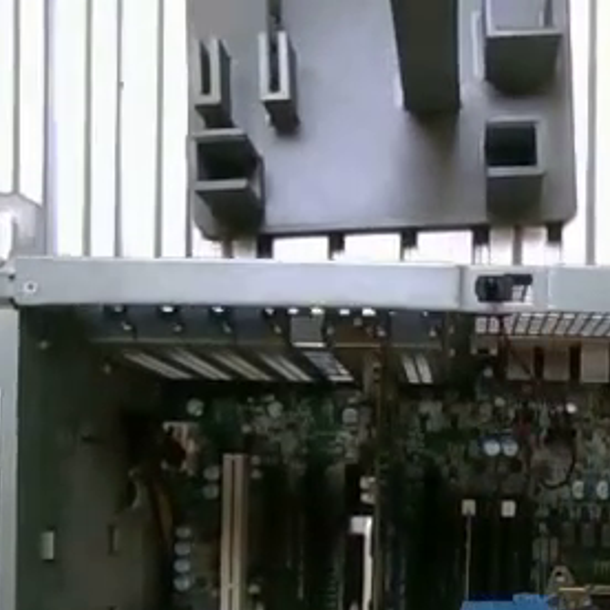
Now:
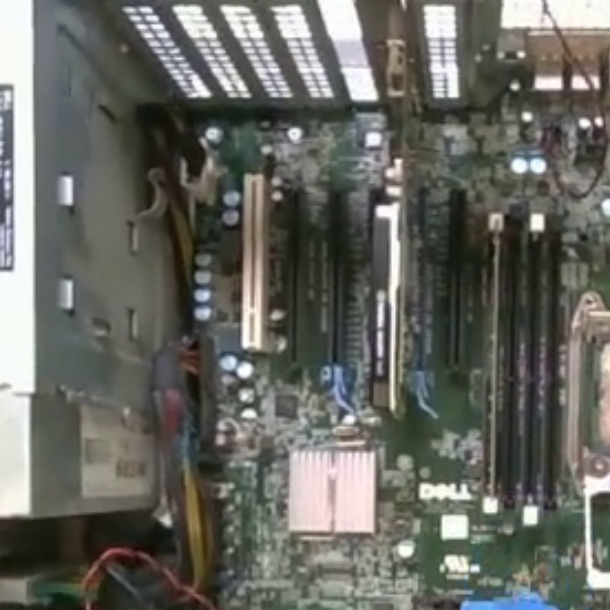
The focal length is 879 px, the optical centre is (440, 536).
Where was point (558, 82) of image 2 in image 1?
[529, 374]
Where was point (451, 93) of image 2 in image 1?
[426, 381]
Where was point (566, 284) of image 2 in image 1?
[537, 558]
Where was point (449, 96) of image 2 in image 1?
[424, 382]
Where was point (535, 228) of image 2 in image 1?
[507, 514]
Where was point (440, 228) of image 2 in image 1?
[416, 503]
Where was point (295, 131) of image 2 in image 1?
[274, 405]
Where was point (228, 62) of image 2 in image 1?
[209, 366]
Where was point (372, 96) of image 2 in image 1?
[349, 379]
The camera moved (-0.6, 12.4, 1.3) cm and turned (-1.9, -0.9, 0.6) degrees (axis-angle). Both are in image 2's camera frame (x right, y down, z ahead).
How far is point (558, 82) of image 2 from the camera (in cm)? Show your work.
Same point in image 1: (529, 374)
Lens distortion: small
Corrected for the turn = (529, 374) rotated by (1.9, 0.9, -0.6) degrees = (542, 342)
Shift in y = 342 - 82 = 260 px
Pixels from centre = 342 - 536 = -194 px
Depth = (focal length * move down - pixels from centre * move ahead) / shift = (879 * 12.4 - (-194) * 1.3) / 260 = (10899.6 - (-252.2)) / 260 = 11151.8 / 260 = 42.9 cm
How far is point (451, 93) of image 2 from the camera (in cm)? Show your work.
Same point in image 1: (426, 381)
Lens distortion: small
Corrected for the turn = (426, 381) rotated by (1.9, 0.9, -0.6) degrees = (438, 351)
Shift in y = 351 - 93 = 258 px
Pixels from centre = 351 - 536 = -185 px
Depth = (focal length * move down - pixels from centre * move ahead) / shift = (879 * 12.4 - (-185) * 1.3) / 258 = (10899.6 - (-240.5)) / 258 = 11140.1 / 258 = 43.2 cm
